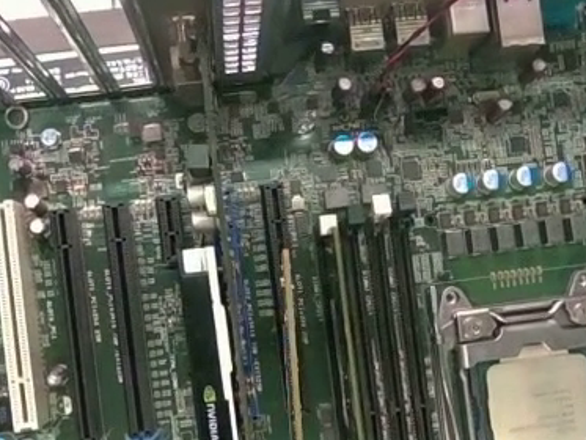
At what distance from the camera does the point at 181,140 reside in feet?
0.822

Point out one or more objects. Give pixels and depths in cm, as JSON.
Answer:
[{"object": "CPU socket", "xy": [545, 407], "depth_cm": 24.6}]

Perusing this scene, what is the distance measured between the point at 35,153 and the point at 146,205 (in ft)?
0.160

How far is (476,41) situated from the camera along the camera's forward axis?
9.72 inches

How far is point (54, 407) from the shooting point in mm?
234

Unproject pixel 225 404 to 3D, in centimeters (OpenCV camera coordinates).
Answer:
(-1.9, 5.3, 17.3)

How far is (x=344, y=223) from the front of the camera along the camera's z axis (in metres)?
0.248

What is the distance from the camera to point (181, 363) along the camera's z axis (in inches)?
9.44

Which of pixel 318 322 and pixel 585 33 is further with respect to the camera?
pixel 585 33

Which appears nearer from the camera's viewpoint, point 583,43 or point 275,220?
point 275,220

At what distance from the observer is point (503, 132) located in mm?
264

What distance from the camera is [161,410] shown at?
237mm

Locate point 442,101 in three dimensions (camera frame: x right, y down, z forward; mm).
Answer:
(61, -48, 263)

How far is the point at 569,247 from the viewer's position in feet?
0.856

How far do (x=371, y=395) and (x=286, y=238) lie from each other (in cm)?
7.1

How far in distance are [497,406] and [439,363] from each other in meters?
0.028

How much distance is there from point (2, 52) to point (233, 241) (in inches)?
4.03

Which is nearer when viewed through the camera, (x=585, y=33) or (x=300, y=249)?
(x=300, y=249)
